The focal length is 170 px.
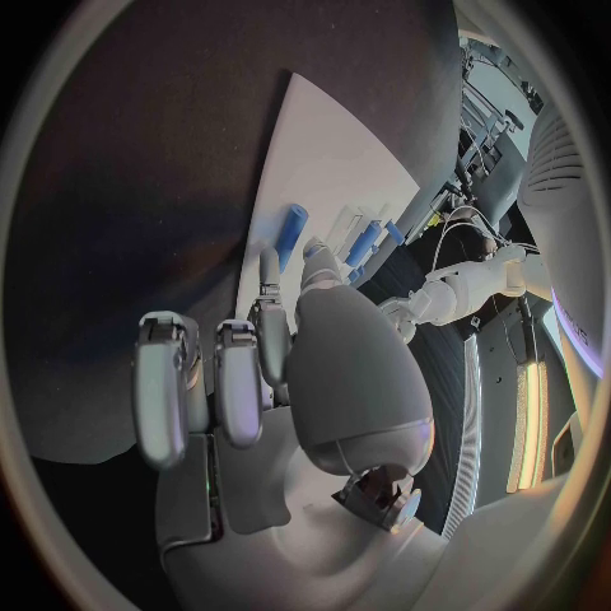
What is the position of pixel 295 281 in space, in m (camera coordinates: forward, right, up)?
(0.220, -0.006, 0.024)

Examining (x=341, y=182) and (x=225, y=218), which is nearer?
(x=225, y=218)

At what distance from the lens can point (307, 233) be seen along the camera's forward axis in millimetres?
159

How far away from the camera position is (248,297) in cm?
17.1

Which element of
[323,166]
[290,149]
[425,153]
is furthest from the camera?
[425,153]

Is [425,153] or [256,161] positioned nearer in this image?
[256,161]

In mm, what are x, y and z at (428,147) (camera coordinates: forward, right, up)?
(185, 207, 205)

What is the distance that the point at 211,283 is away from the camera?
0.12 m

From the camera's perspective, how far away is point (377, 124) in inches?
4.06

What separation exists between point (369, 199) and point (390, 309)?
0.32 meters

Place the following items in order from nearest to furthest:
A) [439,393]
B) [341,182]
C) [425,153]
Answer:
1. [341,182]
2. [425,153]
3. [439,393]

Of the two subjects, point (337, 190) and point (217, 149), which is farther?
point (337, 190)

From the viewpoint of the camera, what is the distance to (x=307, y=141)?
0.09m

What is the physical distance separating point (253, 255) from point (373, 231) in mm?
147

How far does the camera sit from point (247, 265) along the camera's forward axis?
0.440 ft

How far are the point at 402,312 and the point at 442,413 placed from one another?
1700mm

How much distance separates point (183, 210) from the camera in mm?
71

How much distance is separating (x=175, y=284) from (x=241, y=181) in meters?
0.07

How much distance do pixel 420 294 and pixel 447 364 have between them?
218.0cm

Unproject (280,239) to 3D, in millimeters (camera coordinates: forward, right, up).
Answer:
(128, -15, 40)

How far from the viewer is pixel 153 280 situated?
0.08m

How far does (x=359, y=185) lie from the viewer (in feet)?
0.50

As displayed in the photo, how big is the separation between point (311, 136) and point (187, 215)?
79 mm
